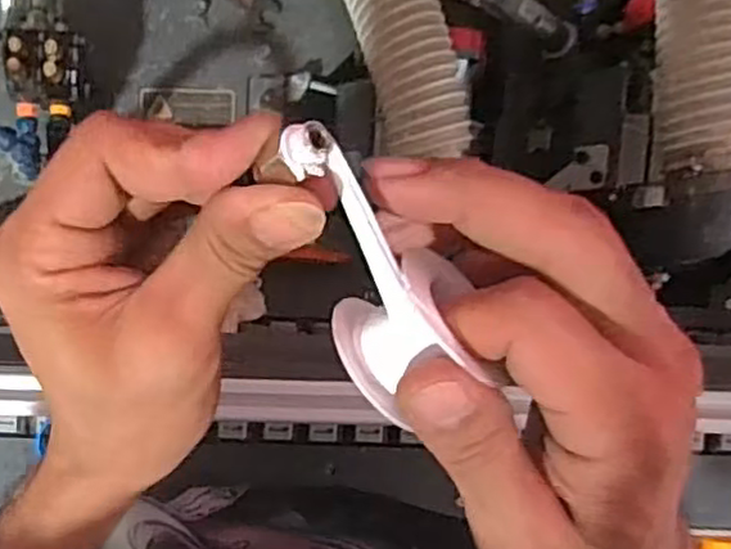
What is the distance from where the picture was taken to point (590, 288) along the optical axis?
0.232m

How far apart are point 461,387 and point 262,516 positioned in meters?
0.295

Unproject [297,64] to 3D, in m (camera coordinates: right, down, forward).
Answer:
(-0.064, -0.163, 0.681)

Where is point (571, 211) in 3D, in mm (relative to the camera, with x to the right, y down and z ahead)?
(50, -13, 229)

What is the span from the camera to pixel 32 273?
0.712ft

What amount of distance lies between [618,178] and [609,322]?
17.92 inches

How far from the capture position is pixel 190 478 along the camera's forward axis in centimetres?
54.1

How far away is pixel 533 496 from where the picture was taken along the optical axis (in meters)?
0.234

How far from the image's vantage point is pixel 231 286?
0.227 metres

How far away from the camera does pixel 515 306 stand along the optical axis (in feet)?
0.730

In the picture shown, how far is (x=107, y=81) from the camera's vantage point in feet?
2.114

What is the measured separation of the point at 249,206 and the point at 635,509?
0.138 m

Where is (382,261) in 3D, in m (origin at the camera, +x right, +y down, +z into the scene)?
(0.002, -0.002, 0.225)

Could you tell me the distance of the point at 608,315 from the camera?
9.22 inches

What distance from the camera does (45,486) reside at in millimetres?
255
